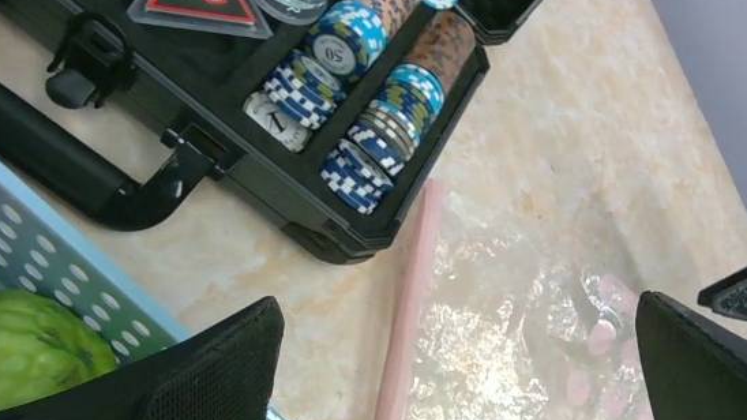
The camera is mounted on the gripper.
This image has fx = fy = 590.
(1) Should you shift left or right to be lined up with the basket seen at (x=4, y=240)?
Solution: Left.
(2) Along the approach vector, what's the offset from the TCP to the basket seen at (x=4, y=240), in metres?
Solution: 0.060 m.
